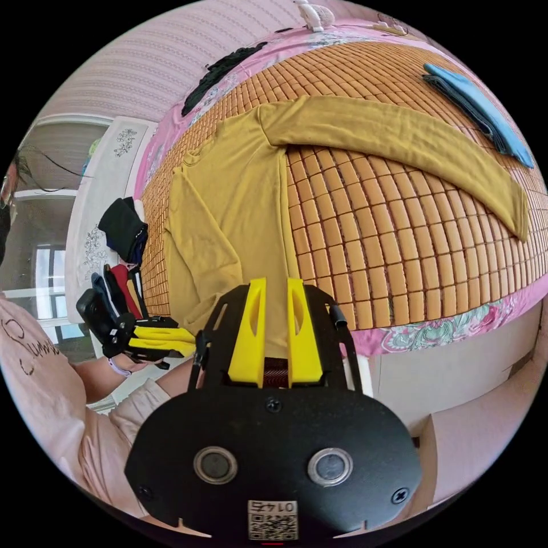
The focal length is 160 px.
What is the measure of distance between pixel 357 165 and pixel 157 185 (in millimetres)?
848

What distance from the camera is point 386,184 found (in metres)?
0.158

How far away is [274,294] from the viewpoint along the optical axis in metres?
0.252

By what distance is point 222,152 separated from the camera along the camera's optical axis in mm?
320

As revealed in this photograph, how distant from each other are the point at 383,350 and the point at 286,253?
209 millimetres

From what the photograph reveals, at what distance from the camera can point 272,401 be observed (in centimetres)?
4.5

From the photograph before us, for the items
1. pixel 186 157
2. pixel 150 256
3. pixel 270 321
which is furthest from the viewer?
pixel 150 256

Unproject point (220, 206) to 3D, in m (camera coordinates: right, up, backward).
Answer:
(-0.122, 0.161, -0.320)

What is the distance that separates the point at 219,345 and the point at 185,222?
0.442 metres

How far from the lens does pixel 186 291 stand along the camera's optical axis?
15.65 inches

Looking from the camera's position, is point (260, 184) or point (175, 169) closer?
point (260, 184)

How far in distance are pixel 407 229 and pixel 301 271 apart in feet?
0.512

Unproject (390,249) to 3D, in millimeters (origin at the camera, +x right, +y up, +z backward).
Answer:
(143, 36, -164)

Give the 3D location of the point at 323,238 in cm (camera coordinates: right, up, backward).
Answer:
(6.7, 5.6, -21.0)

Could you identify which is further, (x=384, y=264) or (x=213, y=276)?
(x=213, y=276)

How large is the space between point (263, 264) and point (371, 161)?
23.2 cm

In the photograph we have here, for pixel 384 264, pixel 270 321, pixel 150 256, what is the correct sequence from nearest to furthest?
pixel 384 264 < pixel 270 321 < pixel 150 256

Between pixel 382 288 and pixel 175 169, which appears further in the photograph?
pixel 175 169

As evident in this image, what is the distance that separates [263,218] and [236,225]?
0.064m

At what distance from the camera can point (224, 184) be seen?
31.3 centimetres

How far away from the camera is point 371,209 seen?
0.566 ft

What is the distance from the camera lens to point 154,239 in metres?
0.546

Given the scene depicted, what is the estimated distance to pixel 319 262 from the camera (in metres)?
0.214
